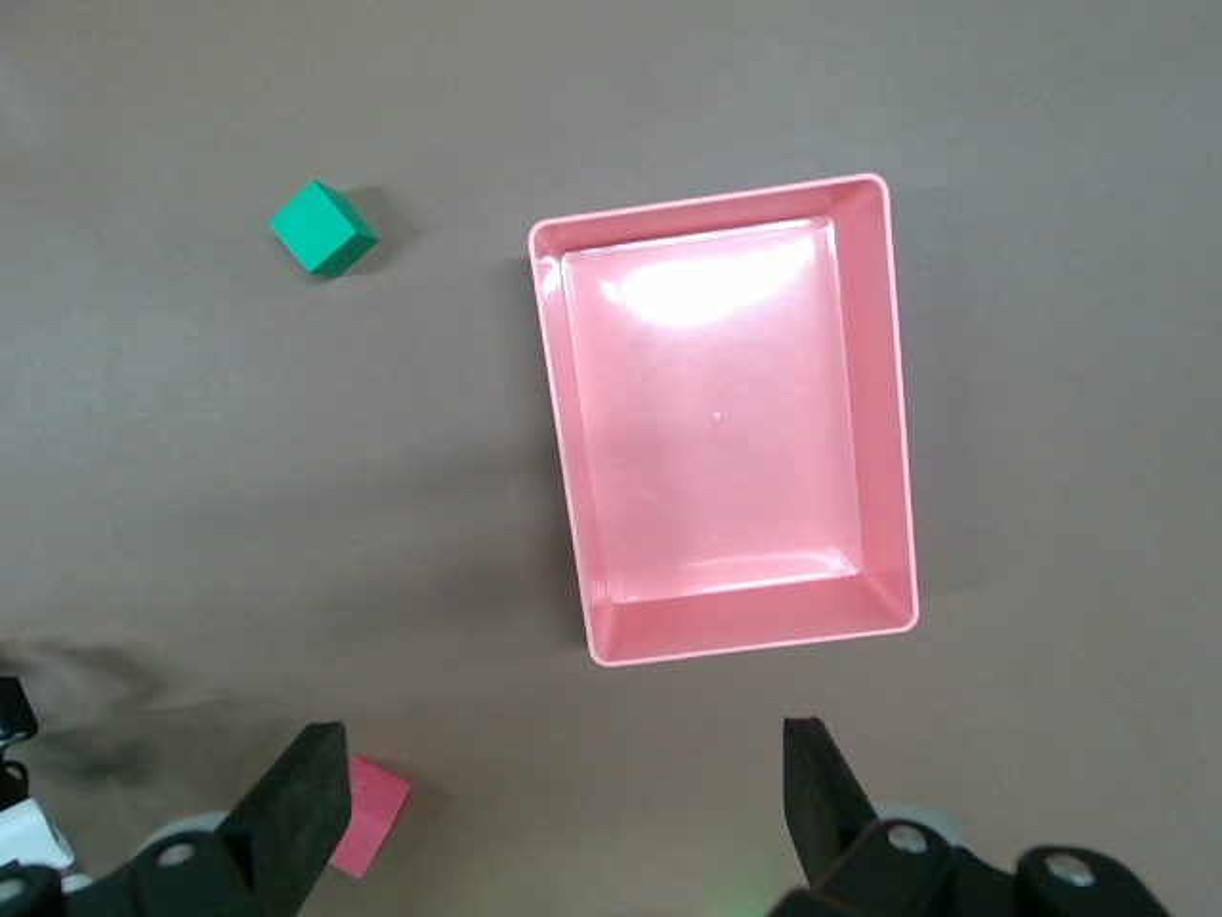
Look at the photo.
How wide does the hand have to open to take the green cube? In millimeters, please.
It's about 62 millimeters across.
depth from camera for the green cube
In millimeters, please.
Roughly 545 millimeters.
